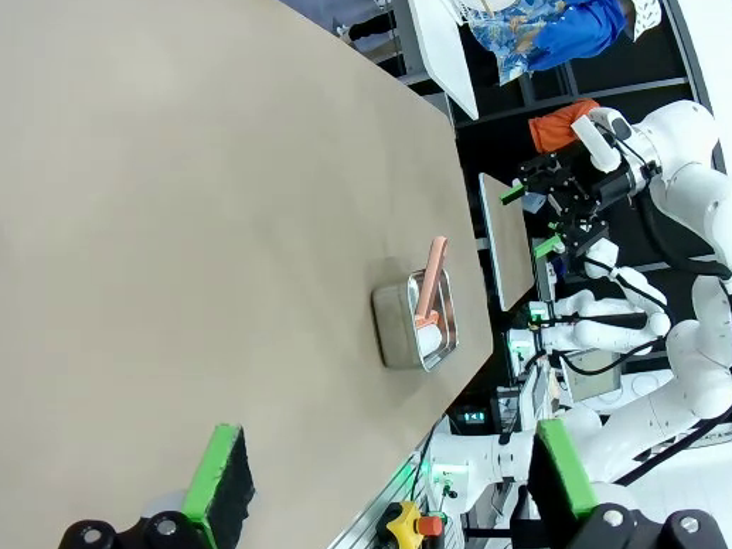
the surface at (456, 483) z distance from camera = 1.061 m
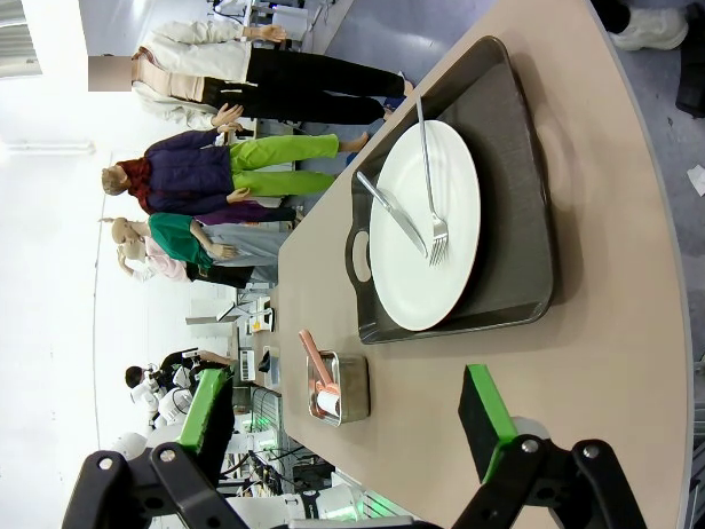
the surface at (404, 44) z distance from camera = 2.192 m
